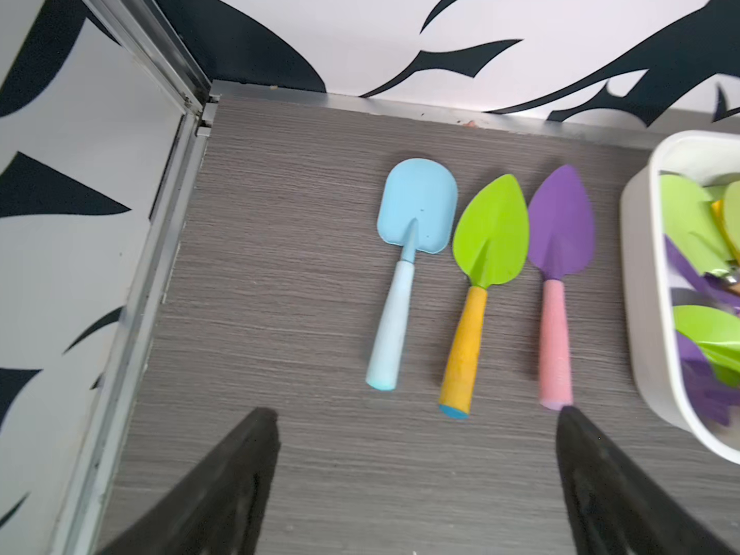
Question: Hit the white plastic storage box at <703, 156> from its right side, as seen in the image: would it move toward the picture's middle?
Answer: Yes.

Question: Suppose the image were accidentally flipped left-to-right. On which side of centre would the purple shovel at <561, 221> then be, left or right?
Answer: Left.

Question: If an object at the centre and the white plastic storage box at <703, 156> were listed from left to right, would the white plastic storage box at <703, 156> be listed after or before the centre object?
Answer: After.

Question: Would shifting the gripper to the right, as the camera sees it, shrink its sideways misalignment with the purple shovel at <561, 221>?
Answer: Yes.

